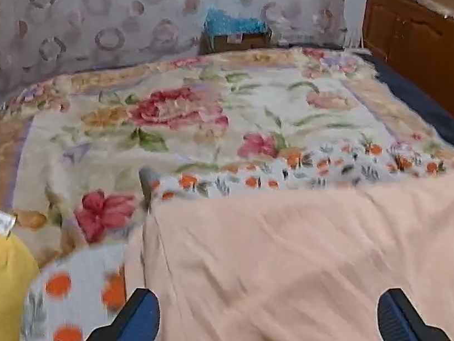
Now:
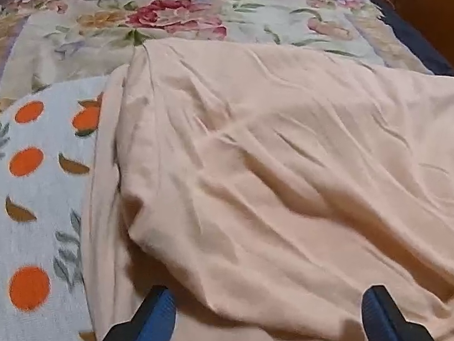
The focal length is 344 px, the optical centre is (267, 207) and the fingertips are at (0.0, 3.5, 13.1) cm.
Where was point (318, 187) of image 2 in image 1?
out of view
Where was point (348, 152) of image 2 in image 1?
[353, 309]
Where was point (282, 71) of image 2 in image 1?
[287, 228]
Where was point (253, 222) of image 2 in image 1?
out of view
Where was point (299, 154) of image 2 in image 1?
[309, 325]
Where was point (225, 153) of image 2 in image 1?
[246, 335]
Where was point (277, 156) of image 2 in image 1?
[290, 330]
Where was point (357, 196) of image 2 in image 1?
out of view
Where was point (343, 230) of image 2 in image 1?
out of view
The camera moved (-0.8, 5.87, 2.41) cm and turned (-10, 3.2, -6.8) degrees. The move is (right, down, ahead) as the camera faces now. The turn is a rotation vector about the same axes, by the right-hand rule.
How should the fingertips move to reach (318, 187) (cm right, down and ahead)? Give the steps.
Same point in image 1: out of view, so can't triangulate
Depth by eye ≈ 15.4 cm
Right of the camera = (x - centre x) · depth / focal length = (318 - 267) · 15.4 / 344 = 2.3 cm
Down from the camera = (y - centre y) · depth / focal length = (187 - 207) · 15.4 / 344 = -0.9 cm
From the fingertips = (right, down, depth) - fingertips = (2.3, -0.9, 15.4) - (0.0, 3.5, 13.1) = (2.3, -4.4, 2.3) cm
Would the fingertips close on that exact spot? no
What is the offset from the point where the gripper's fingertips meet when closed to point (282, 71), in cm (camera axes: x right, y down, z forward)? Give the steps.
Same point in image 1: (287, 228)
Lens distortion: too large to triangulate
Depth by eye ≈ 19.9 cm
Right of the camera ≈ 0.9 cm
Down from the camera ≈ -8.3 cm
From the fingertips = (right, down, depth) - fingertips = (0.9, -8.3, 19.9) - (0.0, 3.5, 13.1) = (0.9, -11.8, 6.8) cm
Would the fingertips close on that exact spot? no
